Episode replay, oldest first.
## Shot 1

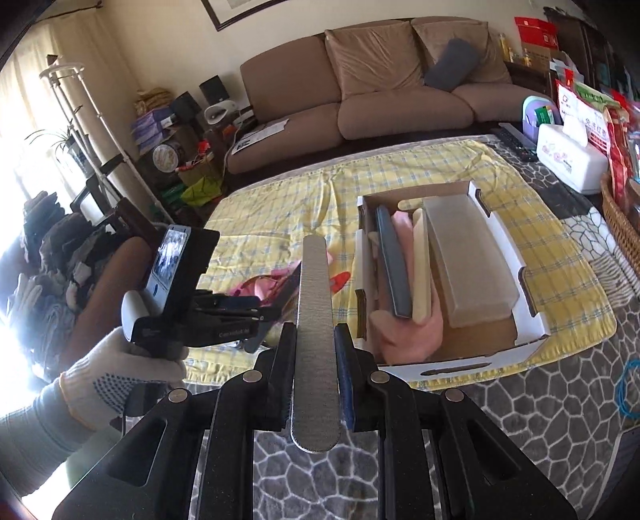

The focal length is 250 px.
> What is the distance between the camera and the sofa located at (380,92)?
About 107.5 cm
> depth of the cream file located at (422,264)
About 26.1 cm
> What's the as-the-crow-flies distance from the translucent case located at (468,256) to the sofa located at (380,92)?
About 128.1 cm
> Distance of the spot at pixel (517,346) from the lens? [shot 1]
About 13.5 cm
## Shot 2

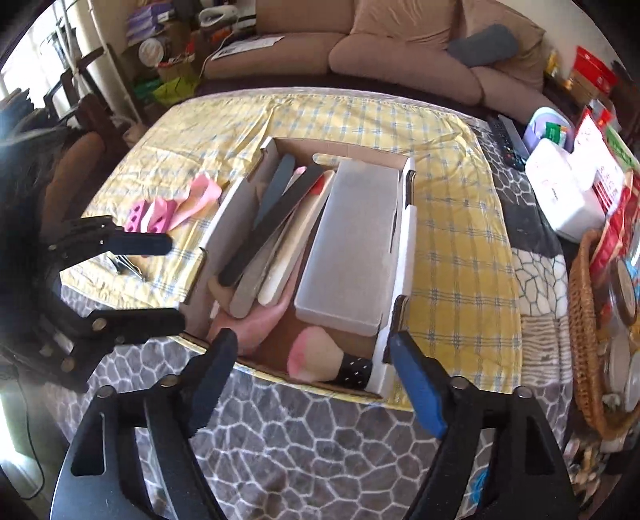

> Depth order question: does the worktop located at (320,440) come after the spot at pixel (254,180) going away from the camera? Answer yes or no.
No
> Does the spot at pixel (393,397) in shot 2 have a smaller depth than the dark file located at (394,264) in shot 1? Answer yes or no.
Yes
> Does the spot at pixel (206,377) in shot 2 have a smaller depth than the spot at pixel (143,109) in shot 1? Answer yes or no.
Yes
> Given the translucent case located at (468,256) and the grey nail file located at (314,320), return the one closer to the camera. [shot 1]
The grey nail file
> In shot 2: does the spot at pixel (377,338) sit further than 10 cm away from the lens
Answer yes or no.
Yes
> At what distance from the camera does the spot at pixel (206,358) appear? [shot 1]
About 31.3 cm
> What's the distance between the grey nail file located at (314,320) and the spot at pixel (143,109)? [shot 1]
About 208.6 cm
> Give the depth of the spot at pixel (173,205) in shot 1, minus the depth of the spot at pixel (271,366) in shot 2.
125.2 cm
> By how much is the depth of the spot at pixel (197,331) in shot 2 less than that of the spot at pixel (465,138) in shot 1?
29.1 cm
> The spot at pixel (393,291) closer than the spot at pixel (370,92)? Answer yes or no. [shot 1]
Yes
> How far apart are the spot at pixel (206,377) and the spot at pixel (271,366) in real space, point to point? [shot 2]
About 13.5 cm
